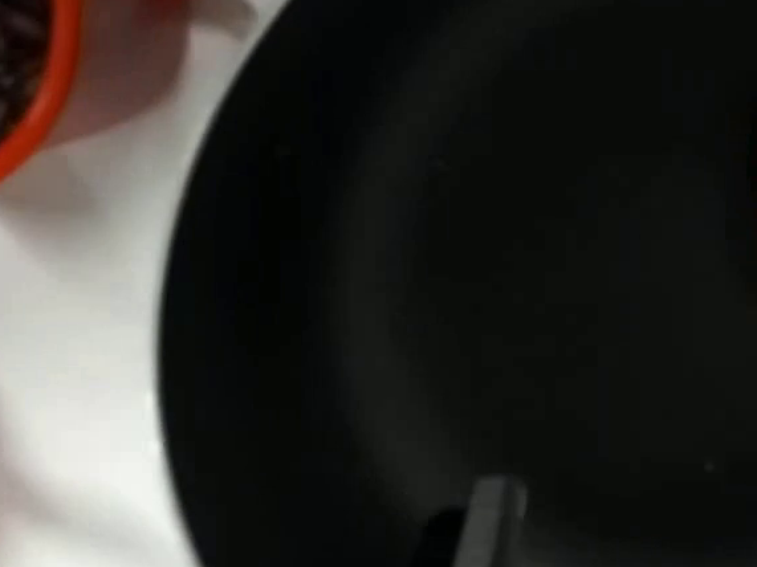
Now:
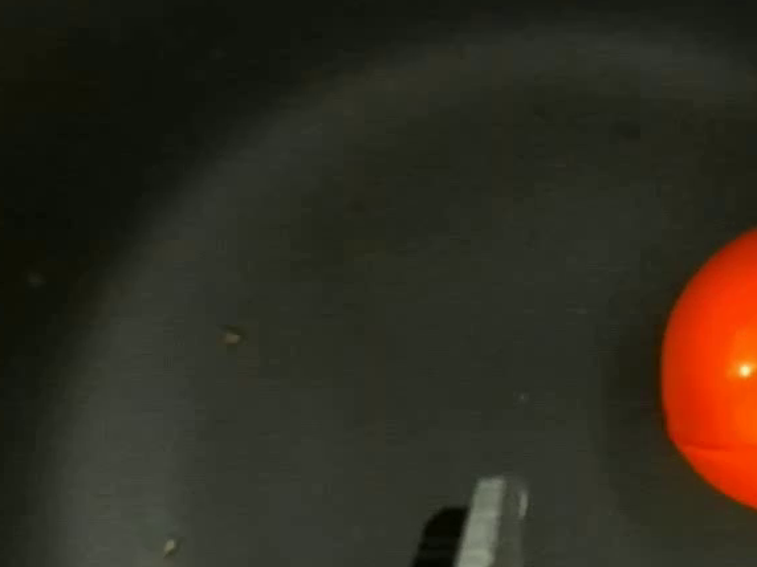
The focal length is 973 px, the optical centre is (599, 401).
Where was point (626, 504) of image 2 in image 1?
[744, 278]
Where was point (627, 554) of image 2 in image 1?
[747, 315]
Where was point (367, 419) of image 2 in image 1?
[550, 234]
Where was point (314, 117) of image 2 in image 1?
[497, 6]
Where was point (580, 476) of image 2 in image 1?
[709, 261]
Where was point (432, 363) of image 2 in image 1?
[595, 187]
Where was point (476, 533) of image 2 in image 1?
on the gripper
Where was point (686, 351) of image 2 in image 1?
out of view
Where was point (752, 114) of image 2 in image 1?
out of view
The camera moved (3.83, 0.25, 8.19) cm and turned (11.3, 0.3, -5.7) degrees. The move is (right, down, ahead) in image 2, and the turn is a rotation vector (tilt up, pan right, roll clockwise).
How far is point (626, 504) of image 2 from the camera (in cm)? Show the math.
Match in image 1: (744, 278)
Lens distortion: small
Corrected for the turn = (744, 278) rotated by (-11.3, -0.3, 5.7) degrees = (740, 485)
Parallax in x = 740 − 626 = 114 px
Pixels from centre = 740 − 599 = 141 px
Depth = (focal length × move right − pixels from centre × move ahead) / parallax = (973 × 3.83 − 141 × 8.19) / 114 = (3726.59 − 1154.79) / 114 = 2571.8 / 114 = 22.6 cm
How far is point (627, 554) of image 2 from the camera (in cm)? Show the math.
Match in image 1: (747, 315)
Lens distortion: small
Corrected for the turn = (747, 315) rotated by (-11.3, -0.3, 5.7) degrees = (741, 522)
Parallax in x = 741 − 627 = 114 px
Pixels from centre = 741 − 599 = 142 px
Depth = (focal length × move right − pixels from centre × move ahead) / parallax = (973 × 3.83 − 142 × 8.19) / 114 = (3726.59 − 1162.98) / 114 = 2563.61 / 114 = 22.5 cm
